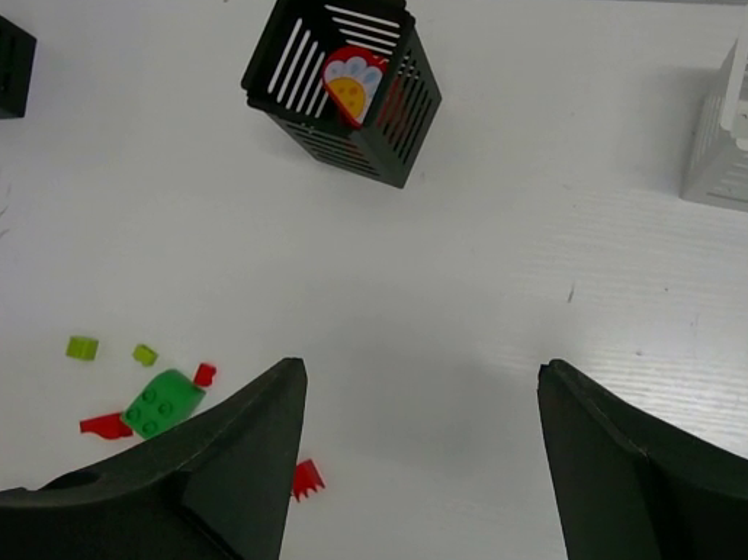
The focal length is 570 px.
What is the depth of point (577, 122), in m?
0.397
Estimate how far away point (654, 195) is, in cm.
38.0
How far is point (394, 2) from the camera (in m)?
0.316
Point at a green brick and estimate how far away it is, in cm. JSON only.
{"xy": [170, 396], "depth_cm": 40.3}
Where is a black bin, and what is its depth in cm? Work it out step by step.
Location: (320, 15)
Edge pixels: (262, 37), (435, 111)
Size in pixels = sqrt((435 - 262)**2 + (111 - 37)**2) = 188 px
Actual size ~ 12.7 cm
Distance = focal length * actual size / size in pixels = 570 * 12.7 / 188 = 38.5 cm
